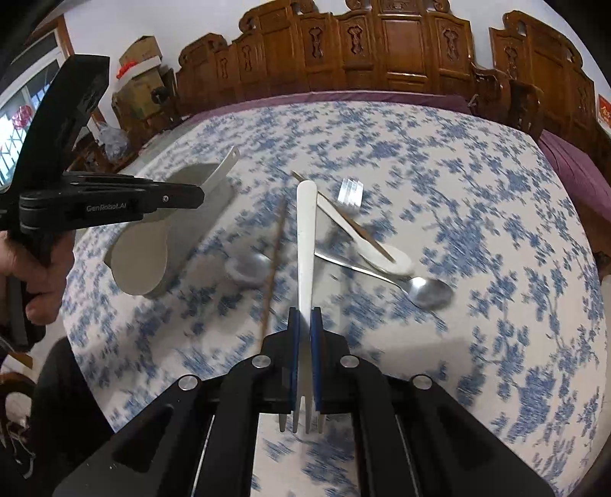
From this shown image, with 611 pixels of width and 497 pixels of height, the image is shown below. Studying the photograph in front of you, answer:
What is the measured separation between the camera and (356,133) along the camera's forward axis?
0.39 meters

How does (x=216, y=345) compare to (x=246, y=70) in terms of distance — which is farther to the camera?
(x=246, y=70)

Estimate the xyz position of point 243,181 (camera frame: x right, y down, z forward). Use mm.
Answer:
(-98, -124, 360)

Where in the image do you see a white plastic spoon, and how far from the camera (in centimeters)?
(375, 255), 21.7 centimeters

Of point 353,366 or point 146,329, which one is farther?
point 146,329

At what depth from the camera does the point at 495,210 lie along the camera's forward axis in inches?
8.54

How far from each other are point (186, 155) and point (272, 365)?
643 millimetres

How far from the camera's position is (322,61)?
92.8cm

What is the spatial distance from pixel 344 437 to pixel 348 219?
8.18 inches

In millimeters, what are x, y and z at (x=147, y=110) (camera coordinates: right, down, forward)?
(-1256, -1189, 1299)

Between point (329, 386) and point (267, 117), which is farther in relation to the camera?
point (267, 117)

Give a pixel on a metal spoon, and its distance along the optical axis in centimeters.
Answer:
(428, 293), 16.8 centimeters

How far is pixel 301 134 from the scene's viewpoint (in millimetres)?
429

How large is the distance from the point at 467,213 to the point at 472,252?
58 millimetres

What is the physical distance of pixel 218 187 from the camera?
0.995 feet

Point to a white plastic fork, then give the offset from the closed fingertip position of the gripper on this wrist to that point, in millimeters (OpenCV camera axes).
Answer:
[306,237], offset (1, -49, 9)

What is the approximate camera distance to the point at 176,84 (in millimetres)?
1392

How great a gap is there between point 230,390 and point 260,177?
341mm

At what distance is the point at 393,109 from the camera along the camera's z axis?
0.45 meters

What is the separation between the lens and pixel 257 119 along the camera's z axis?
569 millimetres
